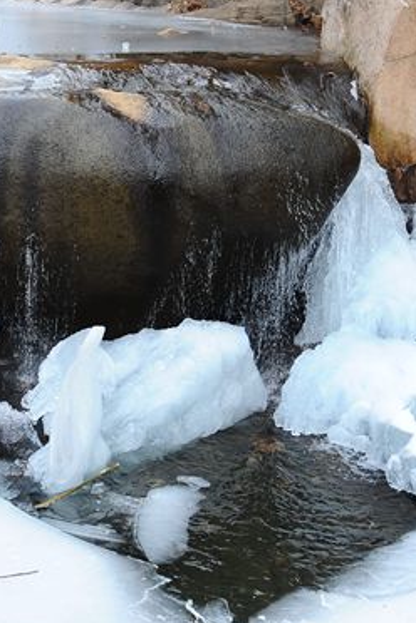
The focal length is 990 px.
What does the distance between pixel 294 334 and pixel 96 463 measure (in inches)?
55.9

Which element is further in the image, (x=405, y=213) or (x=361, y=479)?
(x=405, y=213)

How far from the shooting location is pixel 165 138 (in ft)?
16.0

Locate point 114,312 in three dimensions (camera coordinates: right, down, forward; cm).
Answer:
(-45, 0, 484)

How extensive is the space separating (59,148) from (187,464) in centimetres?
158

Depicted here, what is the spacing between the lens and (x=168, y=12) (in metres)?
10.3

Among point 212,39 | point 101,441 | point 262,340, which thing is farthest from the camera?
point 212,39

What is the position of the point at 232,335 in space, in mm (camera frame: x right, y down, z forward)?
(109, 108, 4788)

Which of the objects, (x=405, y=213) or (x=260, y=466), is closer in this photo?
(x=260, y=466)

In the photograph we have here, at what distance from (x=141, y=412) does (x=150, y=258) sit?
0.77m

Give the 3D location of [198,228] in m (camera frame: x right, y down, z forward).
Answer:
(-0.05, -0.41, 4.89)

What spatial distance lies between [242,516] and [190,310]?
4.02 ft

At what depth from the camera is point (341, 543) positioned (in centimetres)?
396

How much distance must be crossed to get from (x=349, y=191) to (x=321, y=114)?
0.50 m

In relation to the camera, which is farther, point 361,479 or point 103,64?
point 103,64

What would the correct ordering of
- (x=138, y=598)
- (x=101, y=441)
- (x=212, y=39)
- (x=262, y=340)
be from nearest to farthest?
(x=138, y=598) < (x=101, y=441) < (x=262, y=340) < (x=212, y=39)

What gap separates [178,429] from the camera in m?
4.57

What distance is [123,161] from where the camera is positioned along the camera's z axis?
15.6ft

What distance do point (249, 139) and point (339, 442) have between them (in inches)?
61.1

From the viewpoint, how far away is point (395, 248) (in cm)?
526

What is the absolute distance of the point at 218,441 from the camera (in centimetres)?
462

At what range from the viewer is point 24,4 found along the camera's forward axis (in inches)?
417

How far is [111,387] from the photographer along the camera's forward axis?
4.59 metres
